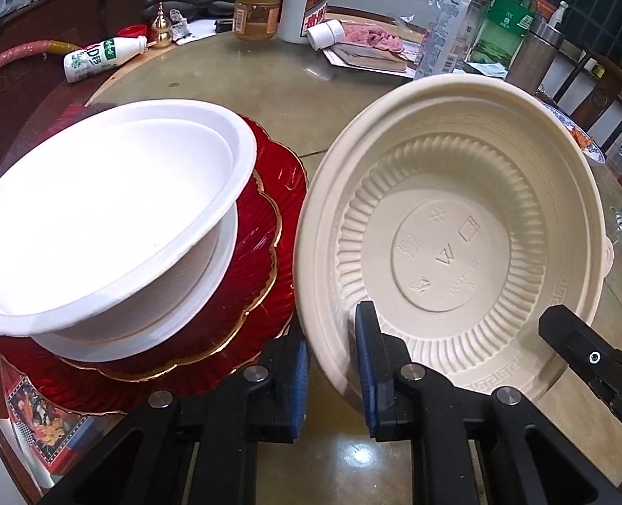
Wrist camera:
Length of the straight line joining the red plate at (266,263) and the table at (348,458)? 0.130 meters
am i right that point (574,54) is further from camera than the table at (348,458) yes
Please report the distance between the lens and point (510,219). 0.142 meters
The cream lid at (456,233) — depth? 0.146 meters
